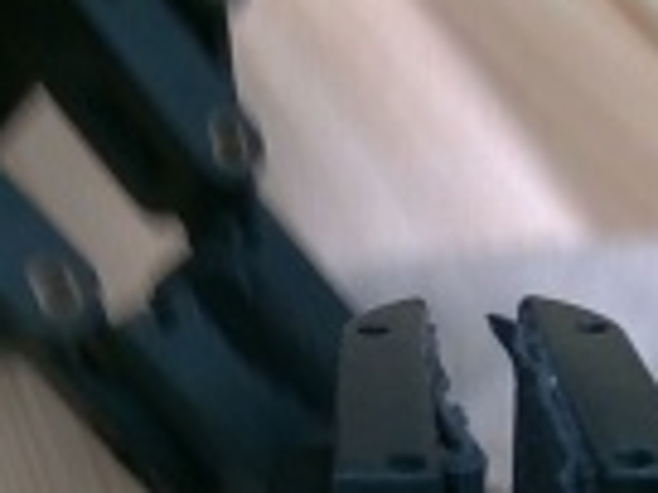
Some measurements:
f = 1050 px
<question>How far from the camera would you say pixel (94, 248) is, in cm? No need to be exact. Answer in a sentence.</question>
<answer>The range from the camera to pixel (94, 248) is 18cm.</answer>
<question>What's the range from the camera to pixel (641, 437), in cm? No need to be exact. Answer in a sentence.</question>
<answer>The distance between the lens and pixel (641, 437) is 7cm.</answer>
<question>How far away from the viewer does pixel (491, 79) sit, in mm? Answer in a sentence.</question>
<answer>The estimated depth of pixel (491, 79) from the camera is 209mm.</answer>
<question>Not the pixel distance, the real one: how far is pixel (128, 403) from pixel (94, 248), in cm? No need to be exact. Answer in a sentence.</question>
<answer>The distance separating pixel (128, 403) and pixel (94, 248) is roughly 7cm.</answer>
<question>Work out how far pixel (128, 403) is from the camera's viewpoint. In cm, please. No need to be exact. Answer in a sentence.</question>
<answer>The range from the camera to pixel (128, 403) is 12cm.</answer>
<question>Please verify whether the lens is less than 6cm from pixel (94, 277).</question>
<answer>no</answer>
